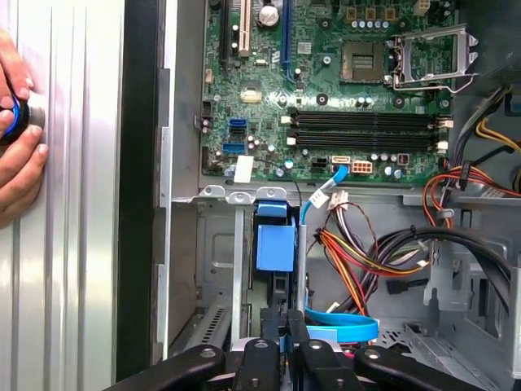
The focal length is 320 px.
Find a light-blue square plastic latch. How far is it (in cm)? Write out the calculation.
Position in the image: (275, 239)
Opposite edges: (274, 271), (277, 225)
Apparent span = sqrt((277 - 274)^2 + (271 - 225)^2) = 46 px
True span ≈ 2.6 cm
Distance from the camera = focal length * true span / apparent span = 320 * 2.6 / 46 = 18.1 cm
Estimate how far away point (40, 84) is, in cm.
35.5
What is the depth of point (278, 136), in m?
0.32
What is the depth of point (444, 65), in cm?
31.0
